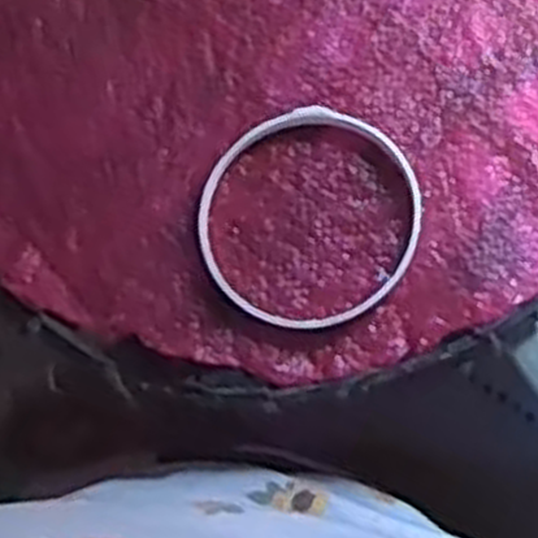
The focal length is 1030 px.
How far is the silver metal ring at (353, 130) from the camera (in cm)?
41.7
